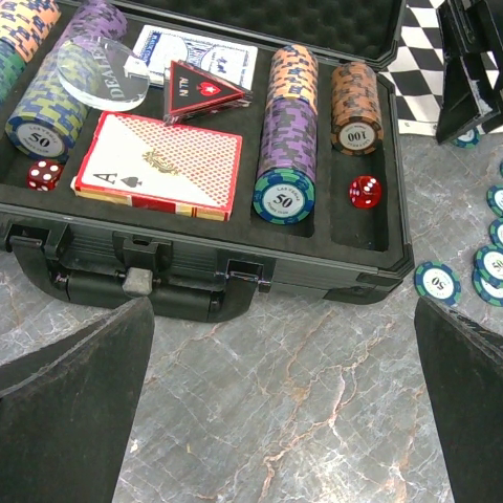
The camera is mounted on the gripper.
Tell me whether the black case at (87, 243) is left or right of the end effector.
left

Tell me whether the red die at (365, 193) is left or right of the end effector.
right

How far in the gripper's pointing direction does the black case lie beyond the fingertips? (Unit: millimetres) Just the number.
94

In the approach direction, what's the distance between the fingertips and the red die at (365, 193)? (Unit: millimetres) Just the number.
158

